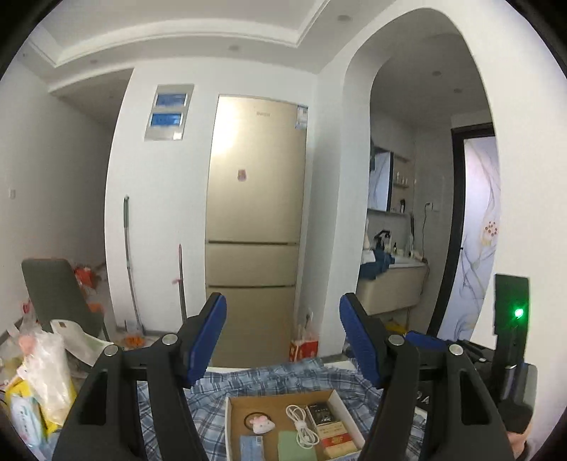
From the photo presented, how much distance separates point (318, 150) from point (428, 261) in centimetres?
150.6

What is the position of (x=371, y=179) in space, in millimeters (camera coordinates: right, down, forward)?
(933, -634, 2114)

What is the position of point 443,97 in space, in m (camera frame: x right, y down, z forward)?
(1.434, -1.270, 1.229)

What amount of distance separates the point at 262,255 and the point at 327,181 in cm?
71.8

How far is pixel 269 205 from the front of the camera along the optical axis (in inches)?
45.09

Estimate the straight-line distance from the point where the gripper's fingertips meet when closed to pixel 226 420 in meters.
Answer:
0.36

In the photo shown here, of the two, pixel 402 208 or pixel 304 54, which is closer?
pixel 304 54

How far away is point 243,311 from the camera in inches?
47.12

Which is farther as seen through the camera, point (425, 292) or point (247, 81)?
point (425, 292)

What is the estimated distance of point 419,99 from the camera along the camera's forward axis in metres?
1.41

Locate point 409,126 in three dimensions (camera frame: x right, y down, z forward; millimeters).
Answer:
(1425, -1274, 1910)

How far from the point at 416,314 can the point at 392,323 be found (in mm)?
313

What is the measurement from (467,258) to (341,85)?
5.793ft

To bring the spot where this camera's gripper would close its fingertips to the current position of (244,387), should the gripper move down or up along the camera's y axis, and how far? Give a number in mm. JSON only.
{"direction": "down", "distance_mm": 316}

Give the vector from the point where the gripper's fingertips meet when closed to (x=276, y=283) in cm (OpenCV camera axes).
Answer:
(-3.6, 21.5, 109.5)

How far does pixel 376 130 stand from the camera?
5.929 ft

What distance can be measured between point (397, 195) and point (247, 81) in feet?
5.80

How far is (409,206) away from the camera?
6.657 feet

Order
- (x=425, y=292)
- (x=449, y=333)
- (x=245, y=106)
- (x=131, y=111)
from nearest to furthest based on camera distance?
1. (x=245, y=106)
2. (x=131, y=111)
3. (x=449, y=333)
4. (x=425, y=292)

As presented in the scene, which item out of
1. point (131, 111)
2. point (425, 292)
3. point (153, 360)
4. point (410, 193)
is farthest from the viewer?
point (410, 193)

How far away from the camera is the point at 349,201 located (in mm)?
1361

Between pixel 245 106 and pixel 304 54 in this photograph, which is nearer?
pixel 245 106

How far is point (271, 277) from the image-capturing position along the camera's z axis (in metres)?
1.21

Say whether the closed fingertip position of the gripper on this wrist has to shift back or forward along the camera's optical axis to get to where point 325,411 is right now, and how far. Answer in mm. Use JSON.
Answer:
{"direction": "forward", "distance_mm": 217}

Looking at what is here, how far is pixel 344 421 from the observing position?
0.32 metres

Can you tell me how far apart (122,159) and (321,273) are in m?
1.78

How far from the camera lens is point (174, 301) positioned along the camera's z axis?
1561mm
